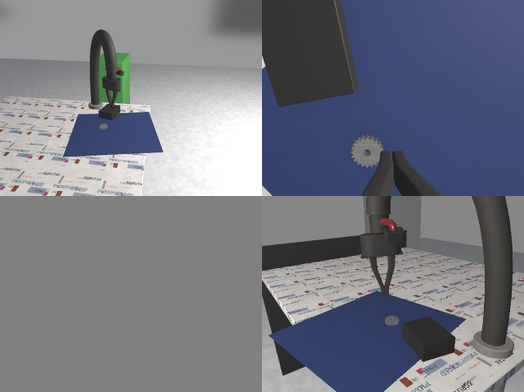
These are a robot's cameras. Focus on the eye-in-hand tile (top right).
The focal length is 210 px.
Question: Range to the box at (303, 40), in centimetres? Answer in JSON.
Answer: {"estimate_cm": 19.6}

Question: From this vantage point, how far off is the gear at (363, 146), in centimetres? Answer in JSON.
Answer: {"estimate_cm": 25.7}

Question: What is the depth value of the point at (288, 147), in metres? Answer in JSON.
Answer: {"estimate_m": 0.262}

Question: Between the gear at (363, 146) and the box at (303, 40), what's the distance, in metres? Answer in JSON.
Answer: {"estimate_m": 0.139}

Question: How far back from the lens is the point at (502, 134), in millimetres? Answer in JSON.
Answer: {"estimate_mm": 276}

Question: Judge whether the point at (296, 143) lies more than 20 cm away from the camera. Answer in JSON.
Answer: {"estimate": true}

